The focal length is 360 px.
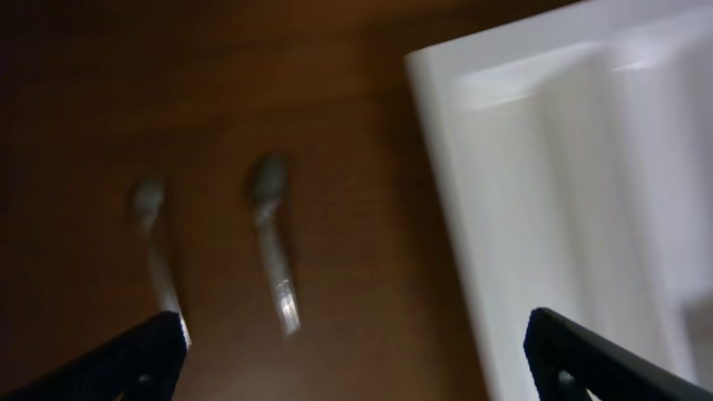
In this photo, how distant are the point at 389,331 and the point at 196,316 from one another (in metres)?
0.151

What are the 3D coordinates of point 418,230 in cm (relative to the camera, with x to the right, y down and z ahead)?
(4.1, 2.0, 24.9)

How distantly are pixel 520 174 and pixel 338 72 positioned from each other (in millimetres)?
140

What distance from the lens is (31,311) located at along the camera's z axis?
30.8 cm

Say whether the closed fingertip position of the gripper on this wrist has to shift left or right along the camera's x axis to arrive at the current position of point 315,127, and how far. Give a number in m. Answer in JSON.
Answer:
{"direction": "left", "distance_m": 0.029}

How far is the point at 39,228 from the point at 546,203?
1.298 ft

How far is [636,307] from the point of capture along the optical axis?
0.222m

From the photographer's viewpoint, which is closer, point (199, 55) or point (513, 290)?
point (513, 290)

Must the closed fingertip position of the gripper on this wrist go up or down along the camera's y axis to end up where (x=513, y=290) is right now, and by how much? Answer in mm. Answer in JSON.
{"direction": "down", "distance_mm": 25}

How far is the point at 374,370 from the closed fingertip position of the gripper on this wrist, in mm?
187

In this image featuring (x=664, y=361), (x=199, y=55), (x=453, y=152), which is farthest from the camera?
(x=199, y=55)

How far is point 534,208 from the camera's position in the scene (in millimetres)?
230

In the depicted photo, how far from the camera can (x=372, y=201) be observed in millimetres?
253

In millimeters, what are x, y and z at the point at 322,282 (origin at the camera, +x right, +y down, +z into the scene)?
(-26, 59, 263)

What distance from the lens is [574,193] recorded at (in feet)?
0.726

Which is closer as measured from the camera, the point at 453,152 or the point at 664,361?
the point at 453,152

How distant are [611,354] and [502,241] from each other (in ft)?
0.579

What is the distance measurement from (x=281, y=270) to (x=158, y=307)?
0.110m

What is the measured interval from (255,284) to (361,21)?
203 mm

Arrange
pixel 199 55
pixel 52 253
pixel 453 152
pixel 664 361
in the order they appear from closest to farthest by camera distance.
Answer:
pixel 453 152 → pixel 664 361 → pixel 199 55 → pixel 52 253

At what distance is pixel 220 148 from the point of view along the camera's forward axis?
27.0cm

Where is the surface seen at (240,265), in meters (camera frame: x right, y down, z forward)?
(-0.089, 0.048, 0.273)

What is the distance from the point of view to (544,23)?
0.598 ft

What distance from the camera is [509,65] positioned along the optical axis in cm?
18.7

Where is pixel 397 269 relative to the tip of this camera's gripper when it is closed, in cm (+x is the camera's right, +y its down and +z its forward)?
(2.8, 1.3, 15.8)

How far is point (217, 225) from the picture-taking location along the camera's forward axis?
0.274 meters

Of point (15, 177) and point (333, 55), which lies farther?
point (15, 177)
